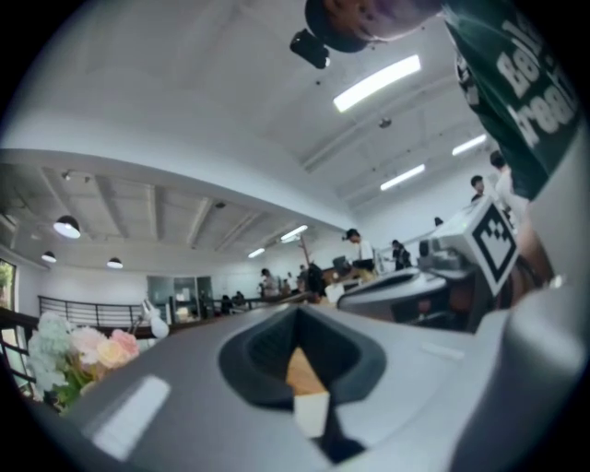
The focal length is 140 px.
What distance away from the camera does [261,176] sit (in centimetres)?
168.0

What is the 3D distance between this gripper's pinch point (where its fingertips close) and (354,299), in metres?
0.054

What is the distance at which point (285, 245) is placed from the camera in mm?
6196

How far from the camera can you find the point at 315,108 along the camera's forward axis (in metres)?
1.811

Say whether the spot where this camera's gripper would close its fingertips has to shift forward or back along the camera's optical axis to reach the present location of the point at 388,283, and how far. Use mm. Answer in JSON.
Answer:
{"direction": "forward", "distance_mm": 31}

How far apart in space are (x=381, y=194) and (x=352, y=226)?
4.833ft

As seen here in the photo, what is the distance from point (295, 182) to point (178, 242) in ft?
18.550

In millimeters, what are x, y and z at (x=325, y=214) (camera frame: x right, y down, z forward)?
(599, -431, 2710)

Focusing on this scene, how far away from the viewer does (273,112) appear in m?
1.792

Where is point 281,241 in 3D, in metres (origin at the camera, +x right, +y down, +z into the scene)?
(-0.563, 0.208, 5.419)

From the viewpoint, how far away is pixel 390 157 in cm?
281.4

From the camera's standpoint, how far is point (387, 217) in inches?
151.41

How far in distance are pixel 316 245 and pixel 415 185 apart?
402.5 centimetres

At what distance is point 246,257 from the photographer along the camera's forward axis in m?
6.650

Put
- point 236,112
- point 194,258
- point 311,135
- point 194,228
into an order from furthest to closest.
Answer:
point 194,258 > point 194,228 > point 311,135 > point 236,112

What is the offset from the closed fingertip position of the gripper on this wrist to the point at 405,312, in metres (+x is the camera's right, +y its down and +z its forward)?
(0.088, 0.014, -0.016)

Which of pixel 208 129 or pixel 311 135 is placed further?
pixel 311 135

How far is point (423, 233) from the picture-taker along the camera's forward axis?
3.078m

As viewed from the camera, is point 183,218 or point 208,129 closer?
point 208,129

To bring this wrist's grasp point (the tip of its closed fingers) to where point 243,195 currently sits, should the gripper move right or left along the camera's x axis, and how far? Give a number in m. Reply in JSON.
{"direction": "left", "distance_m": 0.567}

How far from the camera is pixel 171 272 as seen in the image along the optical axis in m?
4.313

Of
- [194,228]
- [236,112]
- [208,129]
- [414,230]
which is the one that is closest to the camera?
[208,129]

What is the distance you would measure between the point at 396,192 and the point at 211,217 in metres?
5.792

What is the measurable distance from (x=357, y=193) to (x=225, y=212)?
12.810ft

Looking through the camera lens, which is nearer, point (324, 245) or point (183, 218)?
point (183, 218)

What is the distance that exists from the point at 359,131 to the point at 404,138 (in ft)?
4.067

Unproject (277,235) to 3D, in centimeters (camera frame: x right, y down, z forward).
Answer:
(-76.2, -1.1, 553.2)
